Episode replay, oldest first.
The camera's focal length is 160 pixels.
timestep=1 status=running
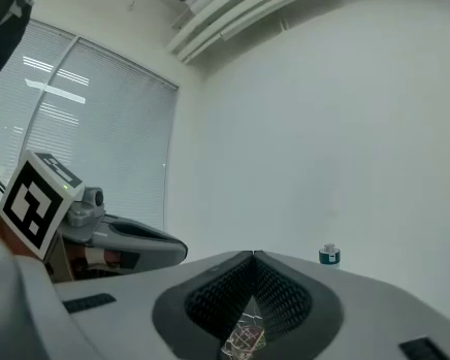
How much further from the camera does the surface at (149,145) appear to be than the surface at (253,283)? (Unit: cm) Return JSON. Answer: {"value_cm": 119.8}
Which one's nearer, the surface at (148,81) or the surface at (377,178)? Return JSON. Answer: {"value": "surface at (377,178)"}
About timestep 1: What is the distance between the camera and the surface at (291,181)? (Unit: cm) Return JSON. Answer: {"value_cm": 84.4}
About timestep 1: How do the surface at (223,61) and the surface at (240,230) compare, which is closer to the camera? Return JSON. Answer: {"value": "surface at (240,230)"}
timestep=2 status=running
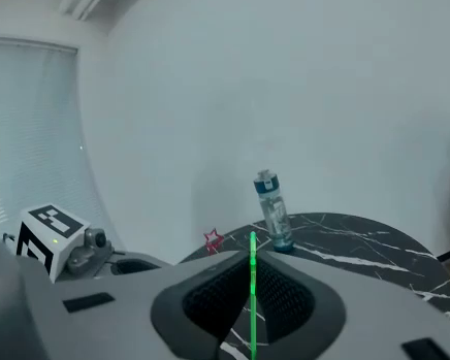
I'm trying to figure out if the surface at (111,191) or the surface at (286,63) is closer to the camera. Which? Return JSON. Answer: {"value": "surface at (286,63)"}
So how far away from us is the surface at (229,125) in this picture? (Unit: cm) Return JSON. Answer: {"value_cm": 73.7}
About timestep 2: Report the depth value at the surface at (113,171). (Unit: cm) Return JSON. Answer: {"value_cm": 114.1}
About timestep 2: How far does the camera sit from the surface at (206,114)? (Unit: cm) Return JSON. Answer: {"value_cm": 76.8}
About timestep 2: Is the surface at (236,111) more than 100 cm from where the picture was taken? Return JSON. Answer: {"value": false}
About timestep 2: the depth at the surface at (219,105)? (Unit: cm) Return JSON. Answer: {"value_cm": 73.3}
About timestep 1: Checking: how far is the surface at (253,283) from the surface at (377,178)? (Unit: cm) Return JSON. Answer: {"value_cm": 82.6}
